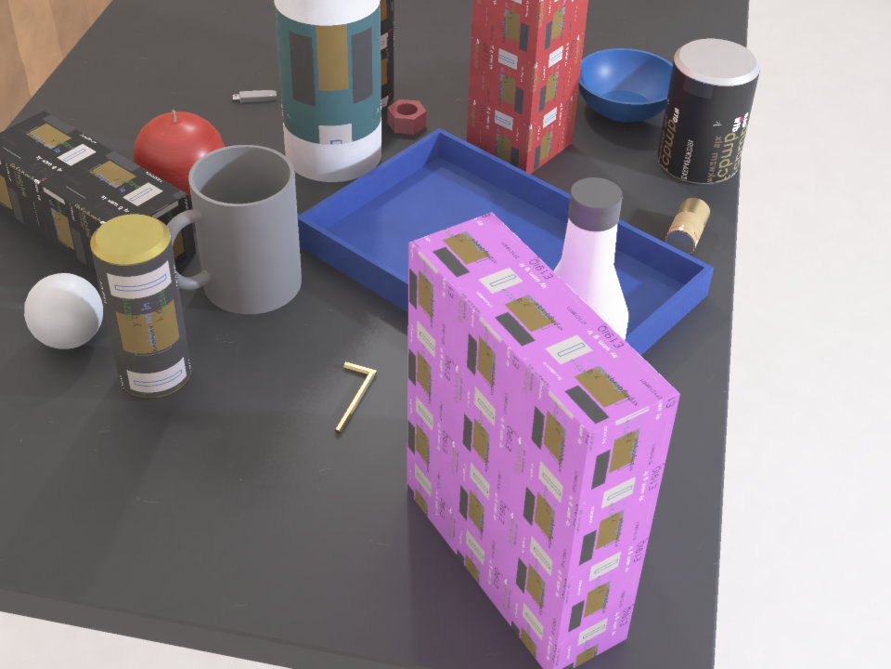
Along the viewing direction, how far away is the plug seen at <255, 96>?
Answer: 1.21 m.
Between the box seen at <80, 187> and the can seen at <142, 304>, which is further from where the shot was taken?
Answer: The box.
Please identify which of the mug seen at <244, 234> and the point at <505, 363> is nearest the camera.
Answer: The point at <505, 363>.
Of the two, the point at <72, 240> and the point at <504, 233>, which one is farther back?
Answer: The point at <72, 240>.
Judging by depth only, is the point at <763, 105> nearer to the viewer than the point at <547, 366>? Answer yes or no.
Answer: No.
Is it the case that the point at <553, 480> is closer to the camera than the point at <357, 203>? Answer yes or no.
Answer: Yes.
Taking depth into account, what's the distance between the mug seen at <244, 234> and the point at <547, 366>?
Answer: 0.37 m.
